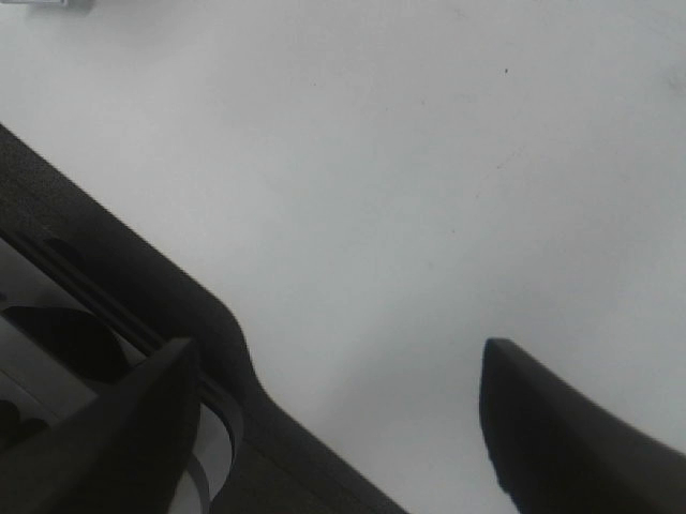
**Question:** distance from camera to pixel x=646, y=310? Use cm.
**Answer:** 31.5 centimeters.

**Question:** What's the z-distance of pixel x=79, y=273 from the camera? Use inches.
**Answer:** 34.0 inches.

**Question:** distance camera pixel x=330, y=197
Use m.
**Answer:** 0.313 meters.

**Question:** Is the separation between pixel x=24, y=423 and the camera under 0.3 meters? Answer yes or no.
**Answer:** No.

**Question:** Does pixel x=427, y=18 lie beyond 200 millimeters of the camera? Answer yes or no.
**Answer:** Yes.

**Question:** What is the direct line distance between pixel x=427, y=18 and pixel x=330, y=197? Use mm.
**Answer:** 124 millimeters.

